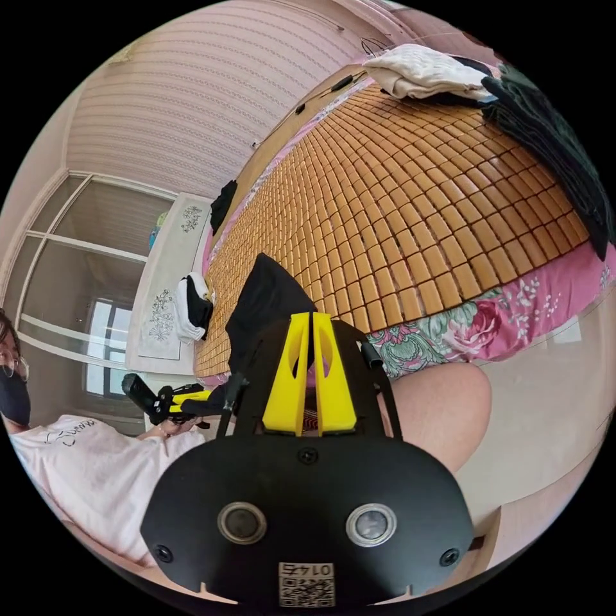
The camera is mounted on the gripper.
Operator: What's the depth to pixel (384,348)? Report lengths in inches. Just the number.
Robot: 8.9
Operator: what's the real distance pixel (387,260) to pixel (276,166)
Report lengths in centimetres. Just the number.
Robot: 79.7
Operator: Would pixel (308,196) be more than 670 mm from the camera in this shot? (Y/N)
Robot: N
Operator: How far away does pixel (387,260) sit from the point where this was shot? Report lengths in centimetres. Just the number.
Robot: 23.2
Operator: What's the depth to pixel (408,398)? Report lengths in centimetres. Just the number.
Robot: 17.3
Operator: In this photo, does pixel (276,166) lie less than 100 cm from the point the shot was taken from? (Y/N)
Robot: Y
